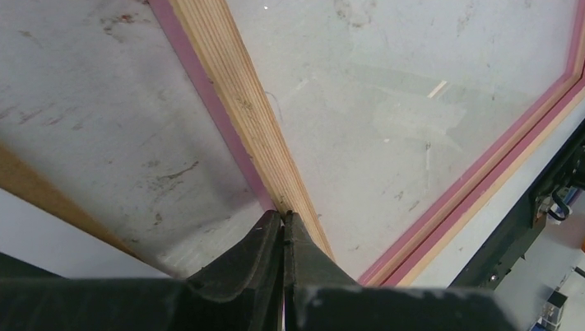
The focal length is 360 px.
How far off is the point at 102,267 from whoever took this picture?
12.5 centimetres.
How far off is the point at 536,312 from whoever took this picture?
70.7 centimetres.
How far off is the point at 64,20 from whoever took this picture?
9.8 centimetres.
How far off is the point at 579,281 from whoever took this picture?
186.6 centimetres.
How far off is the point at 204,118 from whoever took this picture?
13.3 centimetres.
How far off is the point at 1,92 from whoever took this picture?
9.6 centimetres.
